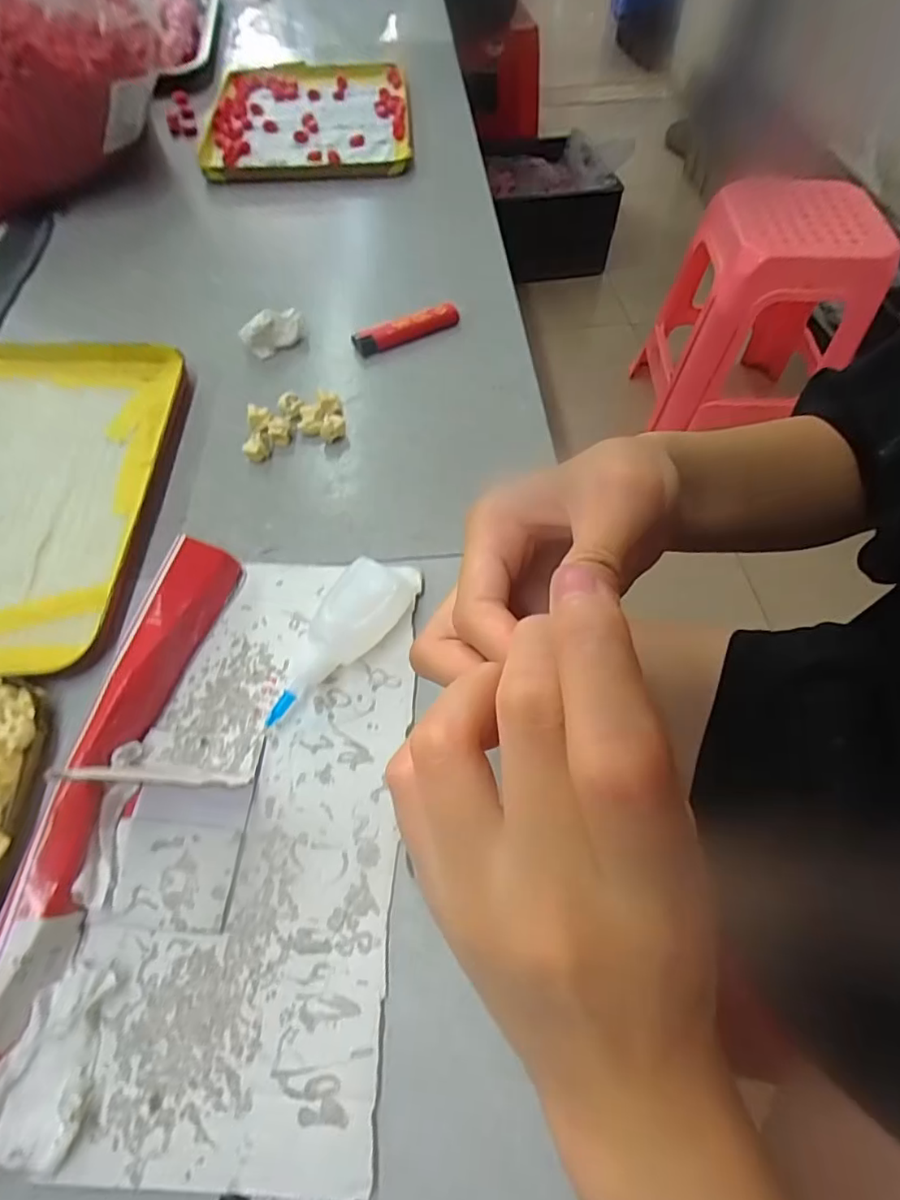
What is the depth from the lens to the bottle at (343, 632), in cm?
26.1
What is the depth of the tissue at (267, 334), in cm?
38.9
